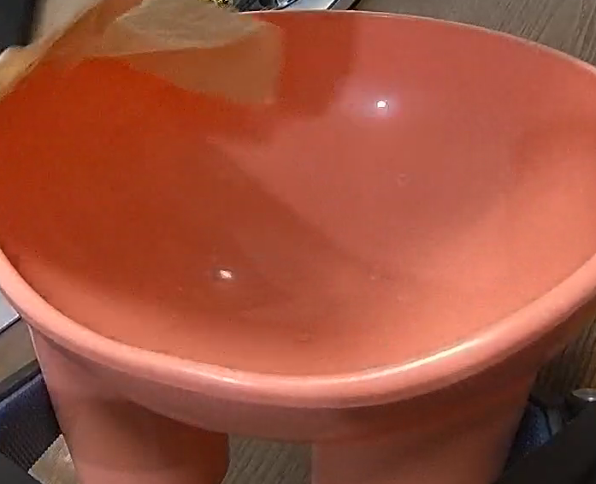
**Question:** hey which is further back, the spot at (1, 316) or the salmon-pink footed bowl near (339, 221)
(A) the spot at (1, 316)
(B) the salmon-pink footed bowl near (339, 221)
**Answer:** A

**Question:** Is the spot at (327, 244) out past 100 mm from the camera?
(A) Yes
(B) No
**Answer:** A

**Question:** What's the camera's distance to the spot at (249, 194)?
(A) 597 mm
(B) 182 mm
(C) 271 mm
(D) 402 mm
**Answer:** B

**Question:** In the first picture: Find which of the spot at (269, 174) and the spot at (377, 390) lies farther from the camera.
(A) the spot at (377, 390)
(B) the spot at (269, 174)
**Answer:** B

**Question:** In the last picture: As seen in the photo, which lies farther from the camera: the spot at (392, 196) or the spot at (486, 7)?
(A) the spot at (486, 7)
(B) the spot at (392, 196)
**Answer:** A

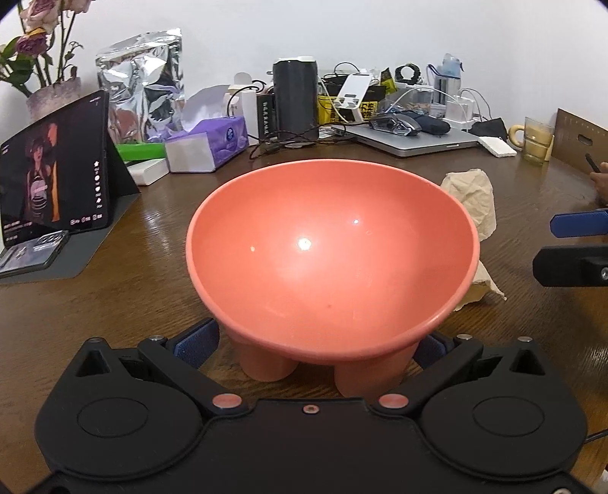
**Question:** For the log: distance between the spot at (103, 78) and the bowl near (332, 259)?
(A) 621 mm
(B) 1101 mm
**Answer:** A

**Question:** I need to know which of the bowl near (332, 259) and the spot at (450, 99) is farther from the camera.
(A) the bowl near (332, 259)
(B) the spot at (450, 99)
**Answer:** B

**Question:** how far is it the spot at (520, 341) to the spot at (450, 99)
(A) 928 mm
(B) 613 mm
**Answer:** A

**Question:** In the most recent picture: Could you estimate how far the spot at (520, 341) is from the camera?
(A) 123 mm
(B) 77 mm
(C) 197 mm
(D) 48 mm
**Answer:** B

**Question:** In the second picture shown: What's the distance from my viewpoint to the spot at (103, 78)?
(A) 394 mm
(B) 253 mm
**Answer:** A

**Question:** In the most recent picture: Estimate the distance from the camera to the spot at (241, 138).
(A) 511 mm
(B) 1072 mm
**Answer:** A

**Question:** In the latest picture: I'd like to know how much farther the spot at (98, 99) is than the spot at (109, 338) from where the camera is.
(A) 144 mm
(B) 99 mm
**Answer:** B

